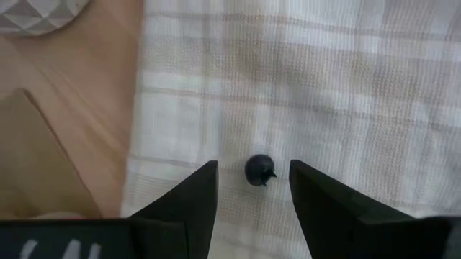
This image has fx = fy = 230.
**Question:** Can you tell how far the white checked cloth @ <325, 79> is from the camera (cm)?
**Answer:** about 11.3 centimeters

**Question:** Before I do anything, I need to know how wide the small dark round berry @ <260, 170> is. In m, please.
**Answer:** about 0.015 meters

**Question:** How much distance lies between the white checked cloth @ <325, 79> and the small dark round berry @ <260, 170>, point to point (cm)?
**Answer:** about 5.4 centimeters

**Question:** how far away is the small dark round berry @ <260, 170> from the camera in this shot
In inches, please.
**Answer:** about 4.5 inches

